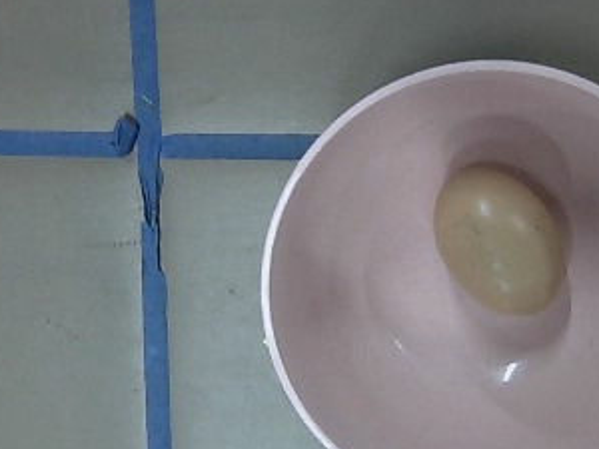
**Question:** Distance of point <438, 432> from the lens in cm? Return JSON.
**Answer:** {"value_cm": 33.6}

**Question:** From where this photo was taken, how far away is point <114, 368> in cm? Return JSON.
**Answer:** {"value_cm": 38.7}

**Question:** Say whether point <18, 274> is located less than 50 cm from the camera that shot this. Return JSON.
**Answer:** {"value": true}

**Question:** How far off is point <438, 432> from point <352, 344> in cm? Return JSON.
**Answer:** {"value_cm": 4.6}

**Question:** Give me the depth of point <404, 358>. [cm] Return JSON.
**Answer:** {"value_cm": 35.5}

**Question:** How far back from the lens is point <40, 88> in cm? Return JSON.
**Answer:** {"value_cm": 37.6}

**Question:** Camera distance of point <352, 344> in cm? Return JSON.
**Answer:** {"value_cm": 34.5}

